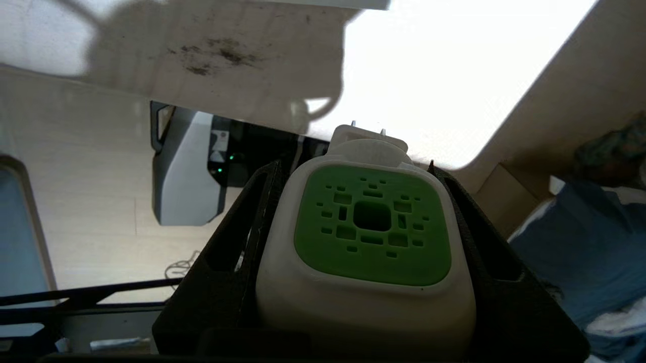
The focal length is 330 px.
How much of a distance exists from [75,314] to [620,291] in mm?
1256

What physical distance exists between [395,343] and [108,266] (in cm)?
147.7

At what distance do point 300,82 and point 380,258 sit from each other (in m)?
0.19

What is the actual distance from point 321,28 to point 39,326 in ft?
1.16

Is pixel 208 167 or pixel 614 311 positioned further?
pixel 614 311

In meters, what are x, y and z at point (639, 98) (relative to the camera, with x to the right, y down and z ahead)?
(1.149, -0.325, 1.170)

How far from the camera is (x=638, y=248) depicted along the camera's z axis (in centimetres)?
83.3

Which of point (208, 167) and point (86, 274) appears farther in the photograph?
point (86, 274)

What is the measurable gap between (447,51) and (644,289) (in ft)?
3.66

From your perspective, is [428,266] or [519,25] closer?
[428,266]

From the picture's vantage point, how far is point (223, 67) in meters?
0.22

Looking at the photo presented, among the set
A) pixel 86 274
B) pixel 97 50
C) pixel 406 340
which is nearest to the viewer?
pixel 406 340

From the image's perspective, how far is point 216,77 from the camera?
0.728ft

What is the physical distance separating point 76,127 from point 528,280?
111.2 cm

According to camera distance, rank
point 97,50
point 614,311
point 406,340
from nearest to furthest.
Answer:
point 406,340, point 97,50, point 614,311

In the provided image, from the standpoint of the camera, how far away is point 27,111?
84.4cm

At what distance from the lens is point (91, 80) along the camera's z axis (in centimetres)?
21.0

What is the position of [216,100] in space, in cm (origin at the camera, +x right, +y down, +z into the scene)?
(-7.7, -6.3, 23.4)

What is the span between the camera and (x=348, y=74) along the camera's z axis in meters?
0.24

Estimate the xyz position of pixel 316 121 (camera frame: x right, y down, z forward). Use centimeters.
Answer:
(-0.5, -5.3, 26.3)

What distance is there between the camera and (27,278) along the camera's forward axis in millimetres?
1051

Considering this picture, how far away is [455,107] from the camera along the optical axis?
0.28m

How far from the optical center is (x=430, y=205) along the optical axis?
0.09 meters
